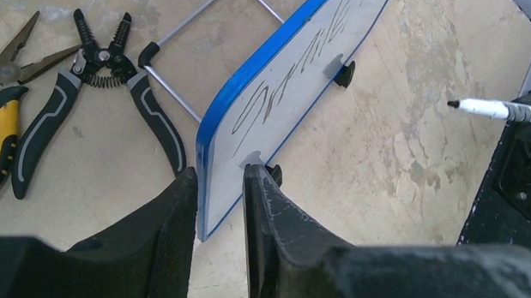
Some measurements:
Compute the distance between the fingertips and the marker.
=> 16.8cm
